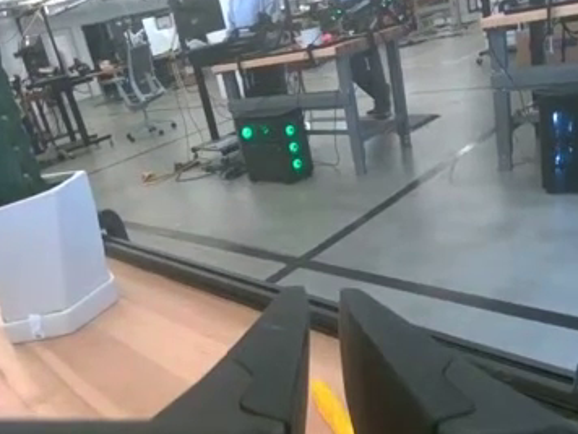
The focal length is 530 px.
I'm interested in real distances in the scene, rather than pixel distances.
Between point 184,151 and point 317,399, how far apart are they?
4351mm

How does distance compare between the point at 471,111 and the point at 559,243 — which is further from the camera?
the point at 471,111

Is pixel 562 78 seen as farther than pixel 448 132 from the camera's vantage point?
No

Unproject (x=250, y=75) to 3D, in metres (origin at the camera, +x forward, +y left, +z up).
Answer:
(3.527, 0.257, 0.941)

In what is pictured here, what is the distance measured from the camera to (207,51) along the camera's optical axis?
11.427 feet

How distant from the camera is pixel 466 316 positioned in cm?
187.8

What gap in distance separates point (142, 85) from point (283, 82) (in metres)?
1.45

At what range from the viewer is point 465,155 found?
11.175 ft

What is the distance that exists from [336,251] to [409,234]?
14.36 inches

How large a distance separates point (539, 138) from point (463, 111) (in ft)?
4.74

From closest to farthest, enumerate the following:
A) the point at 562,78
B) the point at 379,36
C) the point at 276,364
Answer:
the point at 276,364, the point at 562,78, the point at 379,36

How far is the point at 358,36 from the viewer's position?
10.396ft

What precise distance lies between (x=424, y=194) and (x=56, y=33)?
316.0 cm

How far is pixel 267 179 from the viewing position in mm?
3744

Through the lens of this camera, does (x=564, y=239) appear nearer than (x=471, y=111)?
Yes

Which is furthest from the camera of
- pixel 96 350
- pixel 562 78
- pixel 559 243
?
pixel 562 78

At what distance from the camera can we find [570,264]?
204.6 cm

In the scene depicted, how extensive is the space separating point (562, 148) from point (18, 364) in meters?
2.73

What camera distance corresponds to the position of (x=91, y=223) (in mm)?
551

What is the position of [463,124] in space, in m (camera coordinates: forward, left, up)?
(3.906, -1.283, 0.680)

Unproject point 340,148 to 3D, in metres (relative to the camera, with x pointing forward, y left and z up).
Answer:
(3.904, -0.375, 0.501)

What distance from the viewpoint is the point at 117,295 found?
0.58m

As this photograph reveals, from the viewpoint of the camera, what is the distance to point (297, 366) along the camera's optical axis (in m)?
0.07
